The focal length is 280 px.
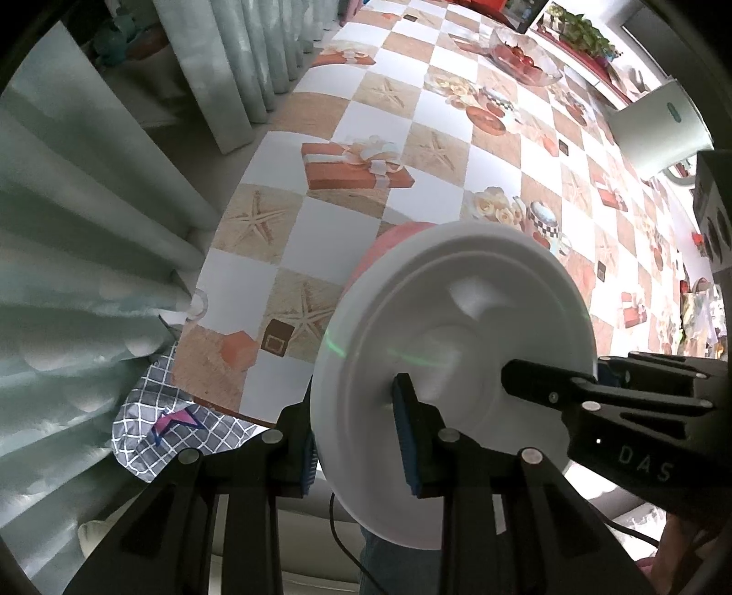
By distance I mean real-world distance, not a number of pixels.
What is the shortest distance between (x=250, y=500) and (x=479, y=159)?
0.314m

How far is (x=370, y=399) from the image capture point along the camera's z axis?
0.384 feet

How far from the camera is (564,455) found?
95 mm

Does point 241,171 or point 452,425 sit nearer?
point 452,425

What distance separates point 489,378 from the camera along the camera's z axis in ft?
0.447

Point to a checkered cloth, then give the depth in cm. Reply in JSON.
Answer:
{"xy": [411, 137], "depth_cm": 23.3}

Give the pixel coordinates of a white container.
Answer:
(659, 128)

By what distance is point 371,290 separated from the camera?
3.23 inches

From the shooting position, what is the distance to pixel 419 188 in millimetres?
230

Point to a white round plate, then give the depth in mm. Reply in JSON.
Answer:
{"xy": [457, 329], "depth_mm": 132}

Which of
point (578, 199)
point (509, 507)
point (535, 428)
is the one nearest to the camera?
point (509, 507)

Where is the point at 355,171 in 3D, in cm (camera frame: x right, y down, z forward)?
(-0.4, -12.2, 22.3)

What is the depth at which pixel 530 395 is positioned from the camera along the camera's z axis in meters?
0.110

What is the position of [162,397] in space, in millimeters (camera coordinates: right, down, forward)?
(-439, 191, 486)

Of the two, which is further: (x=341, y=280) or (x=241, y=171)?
(x=241, y=171)

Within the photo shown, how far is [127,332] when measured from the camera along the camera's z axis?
0.486 m

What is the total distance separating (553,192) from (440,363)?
28.2 centimetres

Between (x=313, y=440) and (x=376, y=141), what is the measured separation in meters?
0.250

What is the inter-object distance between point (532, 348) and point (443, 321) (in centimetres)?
5.2

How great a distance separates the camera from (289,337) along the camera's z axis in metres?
0.208
